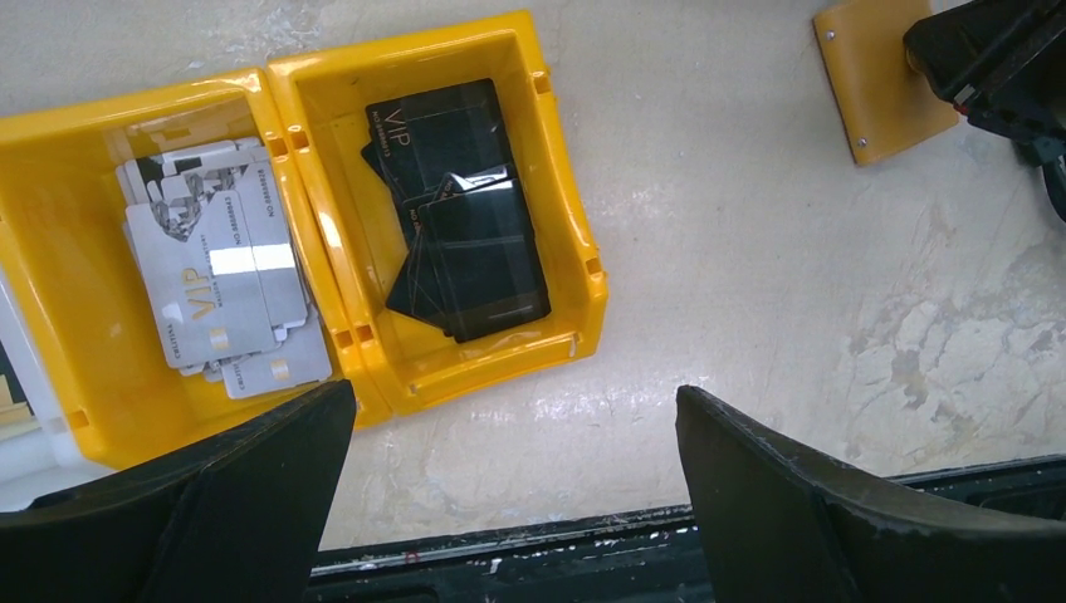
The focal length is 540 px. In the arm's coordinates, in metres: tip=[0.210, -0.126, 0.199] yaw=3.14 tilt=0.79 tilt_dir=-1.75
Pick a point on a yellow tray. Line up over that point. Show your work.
Yellow tray: at (414, 39)
Going straight down, the gripper lands at: (470, 327)
Gap right in the picture ~ -0.030 m
Gap up in the picture ~ 0.136 m
Picture right, in the arm's axes = (cos(yaw), sin(yaw)) = (cos(3.14), sin(3.14)) = (-1.000, 0.002)
Picture up, in the arm's axes = (-sin(yaw), cos(yaw)) = (-0.002, -1.000)
Move = gap right * picture right + gap up * picture up = -0.030 * (-1.000, 0.002) + 0.136 * (-0.002, -1.000) = (0.030, -0.136) m
Goal = tip + move = (0.210, -0.126) + (0.030, -0.136) = (0.240, -0.262) m
Distance to move = sqrt(0.030**2 + (-0.136)**2) = 0.139 m
Already lined up (within 0.02 m)? 0.139 >= 0.02, so no
